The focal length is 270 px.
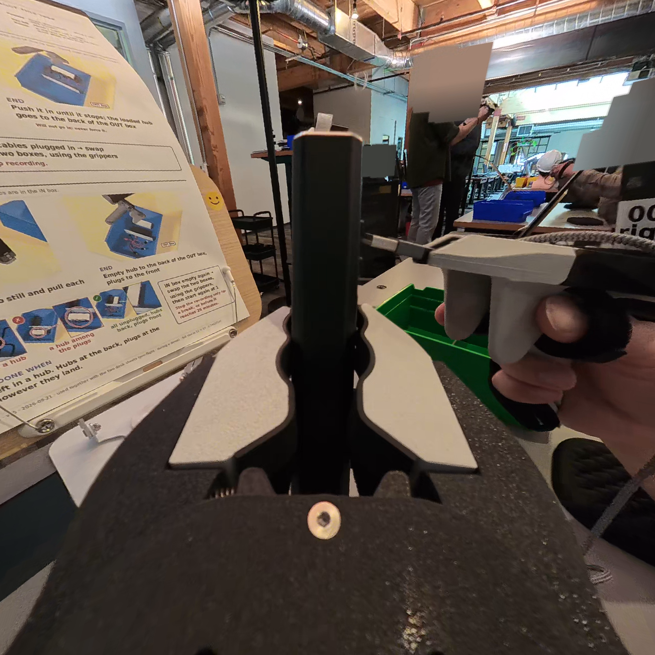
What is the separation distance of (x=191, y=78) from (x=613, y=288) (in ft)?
10.681

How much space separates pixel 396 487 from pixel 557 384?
0.501 feet

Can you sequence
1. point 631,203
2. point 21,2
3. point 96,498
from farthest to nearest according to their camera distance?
point 21,2
point 631,203
point 96,498

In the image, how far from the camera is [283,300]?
7.784 feet

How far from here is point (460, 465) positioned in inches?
2.46

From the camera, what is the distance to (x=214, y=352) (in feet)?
1.413

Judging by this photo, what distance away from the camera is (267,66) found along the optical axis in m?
4.719

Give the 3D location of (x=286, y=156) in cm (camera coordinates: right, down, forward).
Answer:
(-33.7, -141.0, 226.9)

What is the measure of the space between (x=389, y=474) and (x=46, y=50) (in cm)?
48.5

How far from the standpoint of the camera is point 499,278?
0.400 ft

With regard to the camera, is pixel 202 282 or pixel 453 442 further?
pixel 202 282

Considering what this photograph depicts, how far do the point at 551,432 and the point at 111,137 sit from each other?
0.648m

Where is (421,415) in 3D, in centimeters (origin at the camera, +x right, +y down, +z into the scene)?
(2.5, 2.4, 7.4)

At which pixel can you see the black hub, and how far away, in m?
(326, 227), 0.091 m

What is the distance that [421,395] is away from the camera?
0.080m

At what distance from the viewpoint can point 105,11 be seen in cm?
264.5

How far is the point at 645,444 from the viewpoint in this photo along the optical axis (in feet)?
0.515

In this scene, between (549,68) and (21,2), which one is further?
(549,68)
